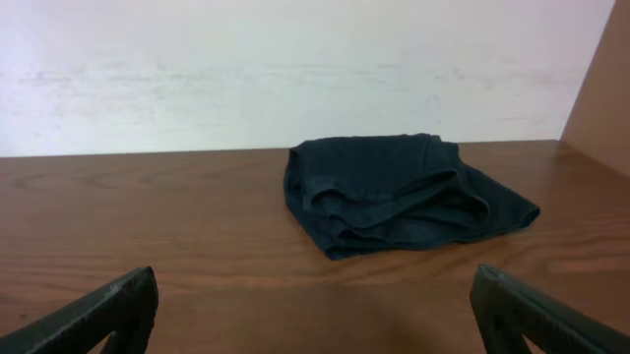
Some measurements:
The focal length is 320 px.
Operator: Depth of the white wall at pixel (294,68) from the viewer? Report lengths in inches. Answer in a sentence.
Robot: Measured from the camera, the white wall at pixel (294,68) is 21.8 inches away.
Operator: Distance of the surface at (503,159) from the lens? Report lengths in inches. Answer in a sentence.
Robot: The surface at (503,159) lies at roughly 22.7 inches from the camera.
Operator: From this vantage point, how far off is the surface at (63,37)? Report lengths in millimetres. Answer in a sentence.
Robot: The surface at (63,37) lies at roughly 507 millimetres from the camera.
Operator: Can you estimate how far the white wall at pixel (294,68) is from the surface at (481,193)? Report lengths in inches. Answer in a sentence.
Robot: As the crow flies, the surface at (481,193) to the white wall at pixel (294,68) is 14.0 inches.
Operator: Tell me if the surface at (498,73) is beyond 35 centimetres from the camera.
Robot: Yes
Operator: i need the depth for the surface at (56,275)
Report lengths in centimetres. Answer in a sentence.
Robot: The camera is separated from the surface at (56,275) by 34.0 centimetres.
